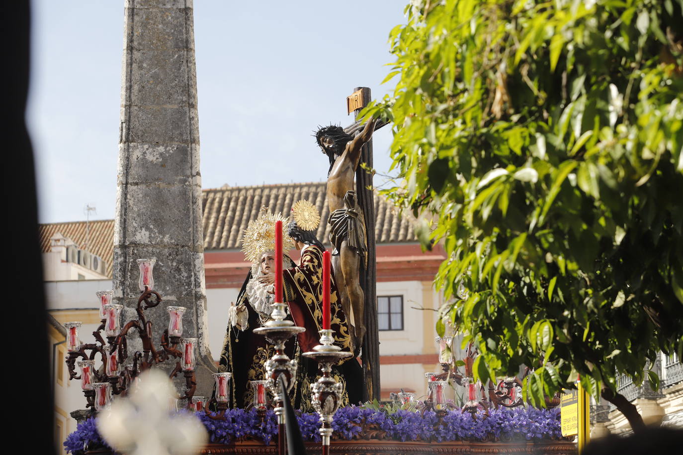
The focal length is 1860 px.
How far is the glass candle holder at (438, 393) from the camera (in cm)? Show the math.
Endpoints: (437, 380), (437, 411)
True size ≈ 22.6 cm
Size in pixels = 411 - 380 = 31 px
Distance = focal length × true size / size in pixels = 1860 × 22.6 / 31 = 1356.0 cm
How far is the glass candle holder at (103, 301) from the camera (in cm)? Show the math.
Endpoints: (99, 290), (104, 318)
True size ≈ 22.4 cm
Size in pixels = √((104 - 99)² + (318 - 290)²) = 28 px
Distance = focal length × true size / size in pixels = 1860 × 22.4 / 28 = 1488.0 cm
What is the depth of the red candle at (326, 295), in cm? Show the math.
Endpoints: (326, 250), (326, 329)
True size ≈ 36.3 cm
Size in pixels = 329 - 250 = 79 px
Distance = focal length × true size / size in pixels = 1860 × 36.3 / 79 = 854.7 cm
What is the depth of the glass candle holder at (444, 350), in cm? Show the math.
Endpoints: (444, 336), (445, 364)
True size ≈ 14.1 cm
Size in pixels = √((445 - 444)² + (364 - 336)²) = 28 px
Distance = focal length × true size / size in pixels = 1860 × 14.1 / 28 = 936.6 cm
